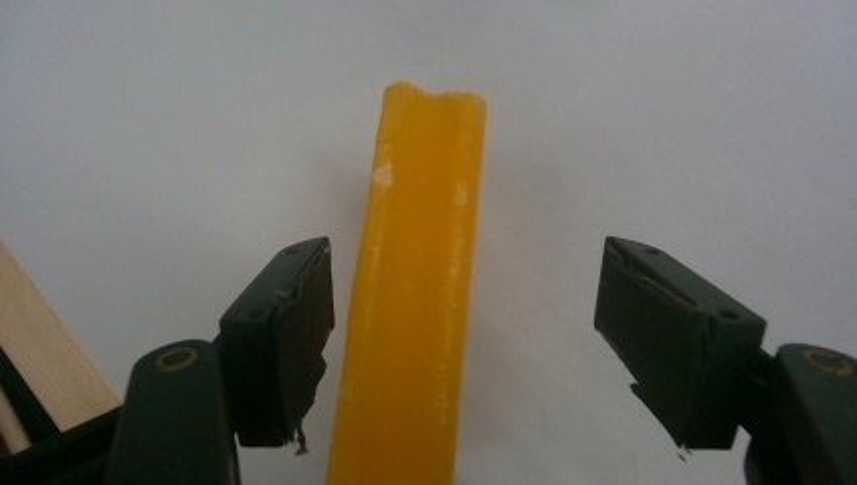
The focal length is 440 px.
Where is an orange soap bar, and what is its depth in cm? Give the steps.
Position in the image: (397, 409)
Edges: (354, 282), (467, 292)
Span in pixels = √((467 - 354)² + (292 - 282)²) = 113 px
True span ≈ 2.8 cm
Depth = focal length × true span / span in pixels = 440 × 2.8 / 113 = 10.9 cm
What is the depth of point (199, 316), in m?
0.169
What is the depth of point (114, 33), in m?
0.195
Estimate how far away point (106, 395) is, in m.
0.164
